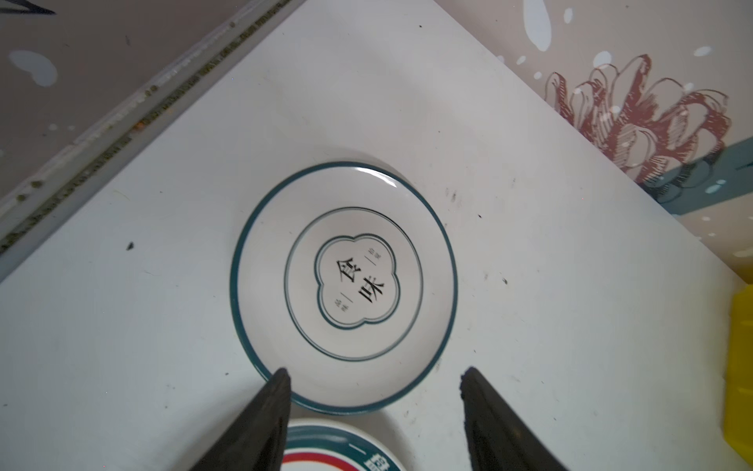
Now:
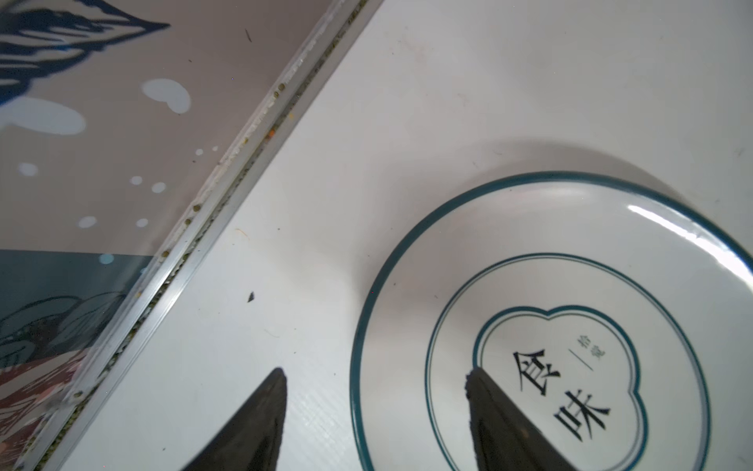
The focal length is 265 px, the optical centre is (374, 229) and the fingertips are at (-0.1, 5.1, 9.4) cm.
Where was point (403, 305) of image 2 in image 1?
[267, 237]
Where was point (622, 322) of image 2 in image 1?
[387, 240]
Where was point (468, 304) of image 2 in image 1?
[310, 237]
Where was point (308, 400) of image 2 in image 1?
[189, 317]
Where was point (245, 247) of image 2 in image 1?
[122, 205]
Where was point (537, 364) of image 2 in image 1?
[349, 265]
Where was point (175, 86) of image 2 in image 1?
[44, 61]
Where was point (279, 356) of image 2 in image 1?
[160, 289]
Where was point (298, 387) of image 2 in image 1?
[180, 308]
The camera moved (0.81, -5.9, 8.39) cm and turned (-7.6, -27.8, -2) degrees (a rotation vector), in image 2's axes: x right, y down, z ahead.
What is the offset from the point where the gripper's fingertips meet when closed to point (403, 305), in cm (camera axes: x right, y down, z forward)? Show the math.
Match in image 1: (267, 237)
Lens distortion: small
Corrected for the turn = (267, 237) rotated by (7.6, 27.8, 2) degrees = (401, 200)
Parallax in y = 200 - 305 = -105 px
Pixels from centre = 200 - 229 = -29 px
Depth = (focal length · move down - pixels from centre · move ahead) / parallax = (265 · (-5.9) - (-29) · 8.39) / (-105) = (-1563.5 - (-243.31)) / (-105) = -1320.19 / (-105) = 12.6 cm
Right of the camera ≈ 1.4 cm
Down from the camera ≈ 3.3 cm
From the fingertips = (right, down, depth) - fingertips = (1.4, 3.3, 12.6) - (-0.1, 5.1, 9.4) = (1.5, -1.8, 3.2) cm
Between the fingers? no
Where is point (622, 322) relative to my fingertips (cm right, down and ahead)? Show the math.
Match in image 1: (387, 240)
Lens distortion: small
Corrected for the turn = (387, 240) rotated by (7.6, 27.8, 2) degrees = (531, 206)
Parallax in y = 206 - 322 = -116 px
Pixels from centre = 206 - 229 = -23 px
Depth = (focal length · move down - pixels from centre · move ahead) / parallax = (265 · (-5.9) - (-23) · 8.39) / (-116) = (-1563.5 - (-192.97)) / (-116) = -1370.53 / (-116) = 11.8 cm
Right of the camera ≈ 11.0 cm
Down from the camera ≈ 3.9 cm
From the fingertips = (right, down, depth) - fingertips = (11.0, 3.9, 11.8) - (-0.1, 5.1, 9.4) = (11.1, -1.2, 2.4) cm
Between the fingers? no
